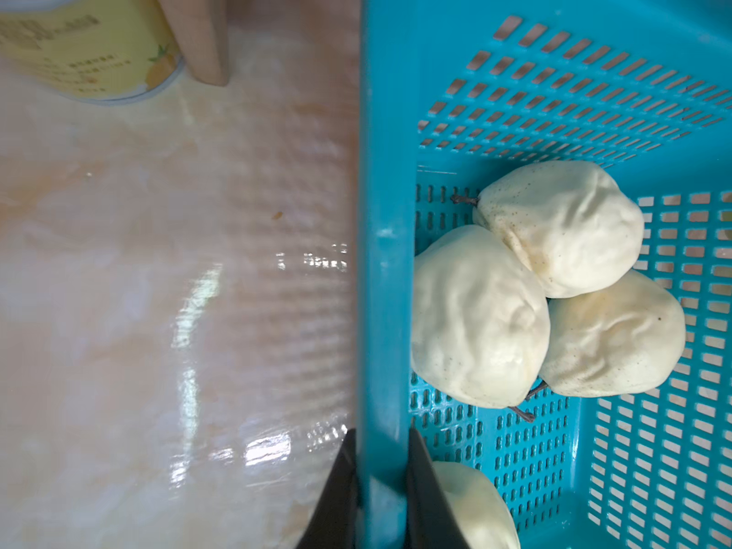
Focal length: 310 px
Depth-wise, the spot at pixel x=470, y=103 or the spot at pixel x=379, y=169: which comes first? Answer in a sentence.

For the spot at pixel x=470, y=103 versus the spot at pixel x=379, y=169, closer to the camera is the spot at pixel x=379, y=169.

I'd like to know the distance between the blue basket located at x=380, y=237 and the spot at pixel x=470, y=103. In m, please. Roughly is fine. Answer in a sentence.

The real-world distance between the blue basket located at x=380, y=237 and the spot at pixel x=470, y=103 is approximately 0.09 m.

Is the blue basket located at x=380, y=237 further back in the scene than the spot at pixel x=684, y=373?

No

Is it more than 0.4 m from the camera to the spot at pixel x=299, y=352?

No

depth from camera for the spot at pixel x=61, y=47
In m, please. Roughly is fine. Answer in a sentence.

The estimated depth of the spot at pixel x=61, y=47 from the camera is 0.10 m.

what depth is the spot at pixel x=683, y=338 at
In m, please. Roughly is fine. Answer in a sentence.

The spot at pixel x=683, y=338 appears at a camera distance of 0.16 m.

How far back from the lens is the spot at pixel x=282, y=520 in m? Roughly is fine. Answer in a sentence.

Measured from the camera, the spot at pixel x=282, y=520 is 0.18 m away.

